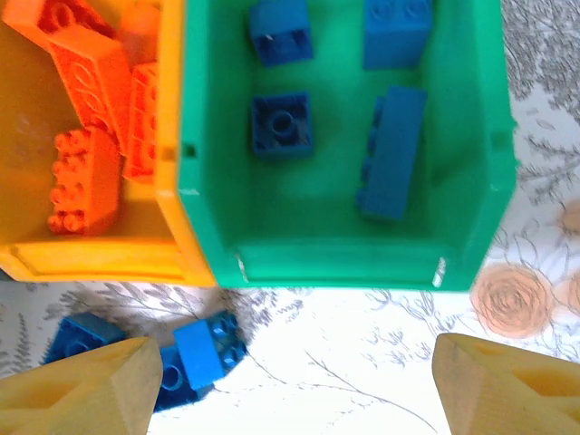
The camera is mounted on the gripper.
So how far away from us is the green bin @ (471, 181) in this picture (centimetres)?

Roughly 13.2 centimetres from the viewpoint.

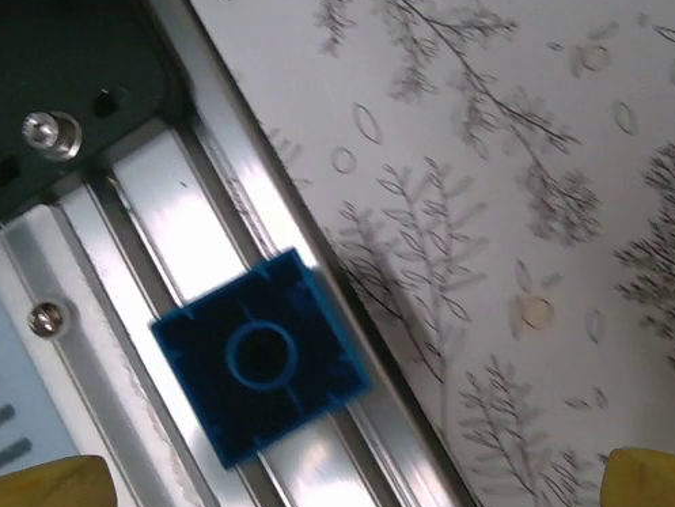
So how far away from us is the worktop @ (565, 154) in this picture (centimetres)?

Roughly 13.0 centimetres from the viewpoint.

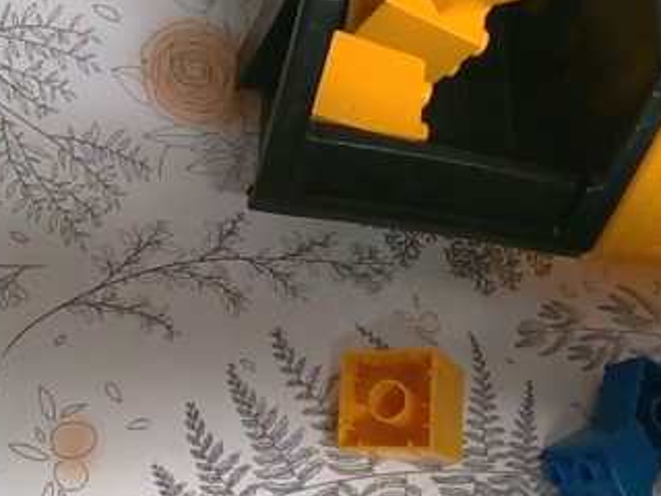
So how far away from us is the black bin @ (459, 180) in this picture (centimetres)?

Roughly 25.5 centimetres from the viewpoint.

